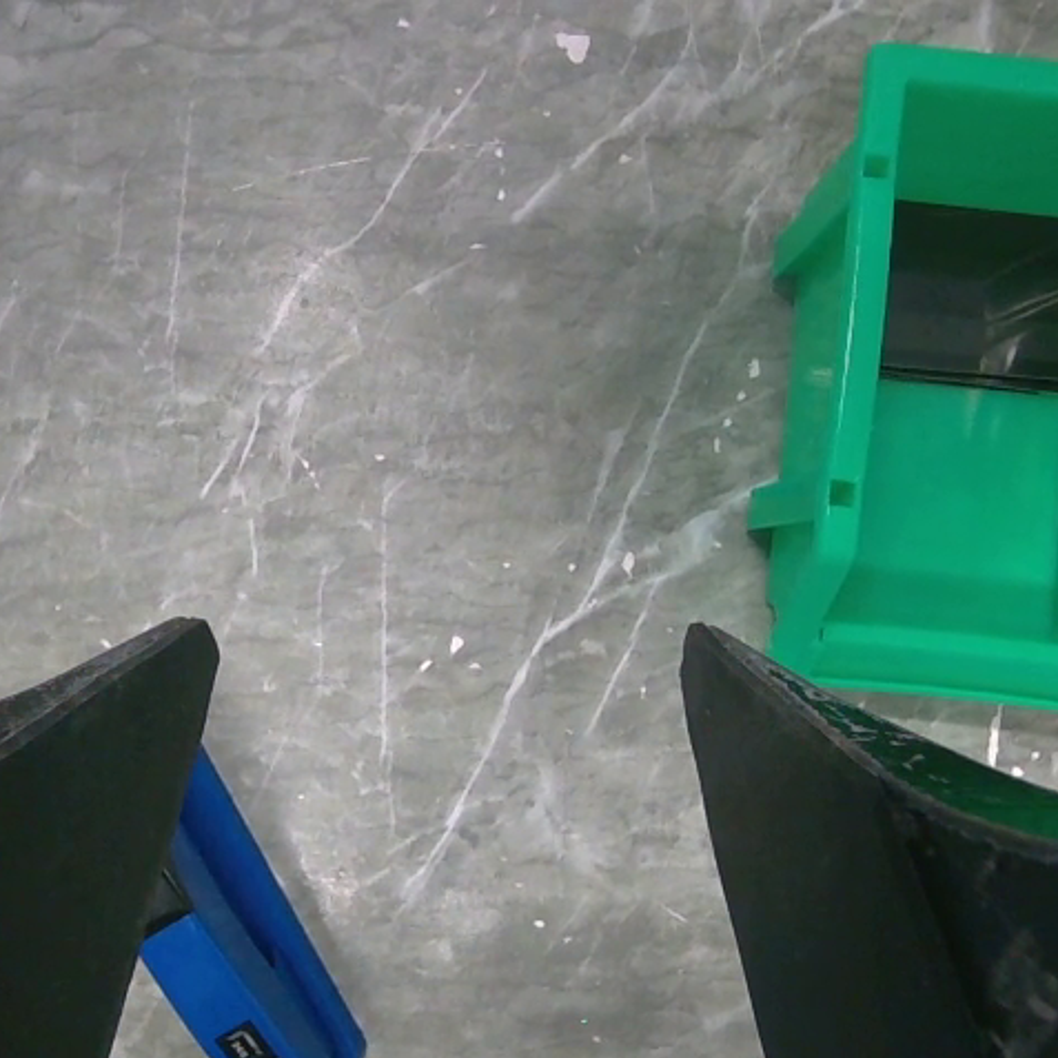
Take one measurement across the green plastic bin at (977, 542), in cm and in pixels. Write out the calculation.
Actual size ≈ 18.1 cm
Opposite edges: (960, 695), (1022, 61)
Apparent size = sqrt((1022 - 960)^2 + (695 - 61)^2) = 637 px
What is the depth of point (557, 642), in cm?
30.8
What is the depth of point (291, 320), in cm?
31.5
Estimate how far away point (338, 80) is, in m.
0.32
